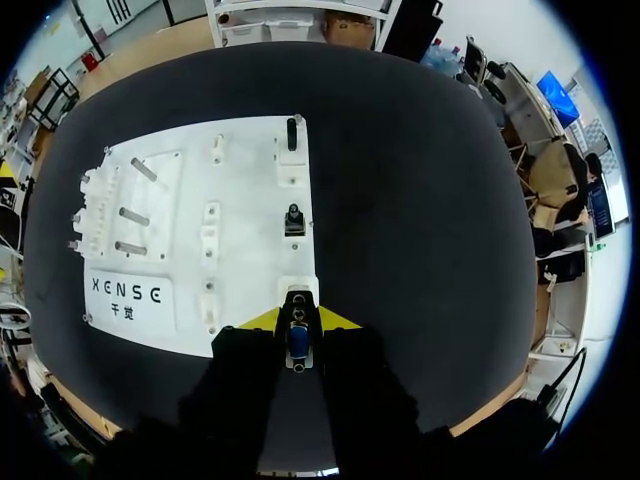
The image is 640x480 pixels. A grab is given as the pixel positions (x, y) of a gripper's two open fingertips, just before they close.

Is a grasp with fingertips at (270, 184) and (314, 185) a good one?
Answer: No

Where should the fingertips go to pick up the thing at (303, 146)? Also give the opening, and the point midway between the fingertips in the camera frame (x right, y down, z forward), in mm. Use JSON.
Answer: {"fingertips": [[270, 143], [313, 144]], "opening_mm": 40, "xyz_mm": [-15, -83, 184]}

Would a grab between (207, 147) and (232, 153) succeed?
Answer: Yes

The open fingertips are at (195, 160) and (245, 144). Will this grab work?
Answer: Yes

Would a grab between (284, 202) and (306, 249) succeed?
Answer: Yes

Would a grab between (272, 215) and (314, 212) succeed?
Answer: Yes

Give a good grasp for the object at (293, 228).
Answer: [[272, 223], [317, 224]]

